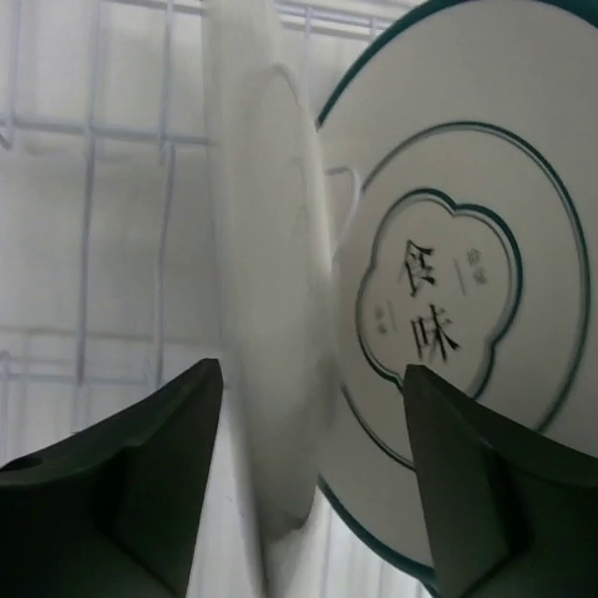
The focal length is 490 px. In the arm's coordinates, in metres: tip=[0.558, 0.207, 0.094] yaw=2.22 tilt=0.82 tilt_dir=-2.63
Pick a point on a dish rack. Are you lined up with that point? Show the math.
Dish rack: pixel (64, 293)
Spot straight below the gripper: (282, 338)
Offset right in the picture: about -0.105 m
Offset up in the picture: about 0.024 m
Picture right, in the arm's axes = (cos(yaw), sin(yaw)) = (cos(2.22), sin(2.22)) = (-0.605, 0.797)
Picture up, in the arm's axes = (-sin(yaw), cos(yaw)) = (-0.797, -0.605)
Move = offset right * picture right + offset up * picture up = -0.105 * (-0.605, 0.797) + 0.024 * (-0.797, -0.605) = (0.044, -0.098) m
Goal = tip + move = (0.558, 0.207) + (0.044, -0.098) = (0.602, 0.109) m
Distance to move = sqrt(0.044^2 + (-0.098)^2) = 0.107 m
Lined up (within 0.02 m)? 0.107 >= 0.02, so no
